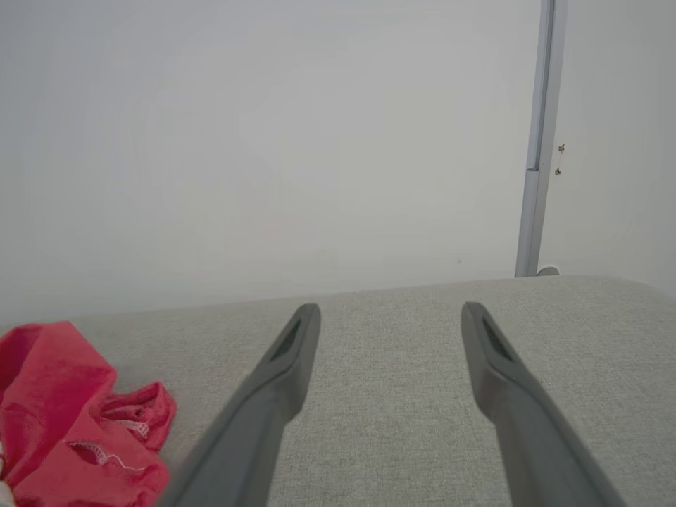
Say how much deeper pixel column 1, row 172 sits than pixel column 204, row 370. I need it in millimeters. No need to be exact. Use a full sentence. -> From the camera, pixel column 1, row 172 is more distant than pixel column 204, row 370 by 239 millimetres.
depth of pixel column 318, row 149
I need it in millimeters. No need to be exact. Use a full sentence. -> The photo places pixel column 318, row 149 at a depth of 526 millimetres.
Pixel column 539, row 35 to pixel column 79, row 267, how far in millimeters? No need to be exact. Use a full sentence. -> Going straight from pixel column 539, row 35 to pixel column 79, row 267 covers 801 millimetres.
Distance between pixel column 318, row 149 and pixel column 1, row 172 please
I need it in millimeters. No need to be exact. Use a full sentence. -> In the real scene, pixel column 318, row 149 and pixel column 1, row 172 are separated by 476 millimetres, point to point.
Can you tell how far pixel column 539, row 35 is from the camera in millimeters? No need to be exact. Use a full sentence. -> The range from the camera to pixel column 539, row 35 is 456 millimetres.
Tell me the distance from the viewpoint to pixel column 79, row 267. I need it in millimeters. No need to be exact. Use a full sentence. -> The z-distance from the camera to pixel column 79, row 267 is 627 millimetres.
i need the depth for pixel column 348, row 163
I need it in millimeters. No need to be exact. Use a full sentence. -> From the lens, pixel column 348, row 163 is about 532 millimetres away.
